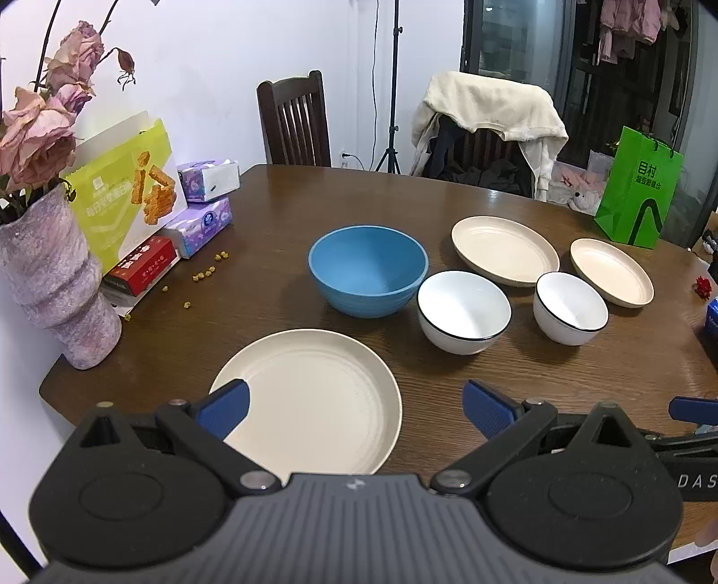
**Estimate the distance from the camera to point (471, 359). Answer in mm. A rough figure will do.**
around 382 mm

**Does point (138, 122) fall at a range of less than 300 mm from the camera? (Y/N)**
N

**Work out which of point (185, 269) and point (606, 388) is closer to the camera.**
point (606, 388)

**Distance of point (115, 166) relative to point (606, 388) in mm? A rough figure will do.**
around 740 mm

**Check whether the distance from the camera to point (324, 289) is below 200 mm. (Y/N)**
N

**distance from camera to point (115, 166) in mm? A rough figure will do.**
around 359 mm

**Tell me how far into the scene point (582, 433) sits, measured from the camera. Answer in mm. A rough figure will do.**
around 68 mm

**Report the point-to-point distance between point (185, 269) and point (471, 359). Answer in mm. A rough figure will do.**
around 459 mm

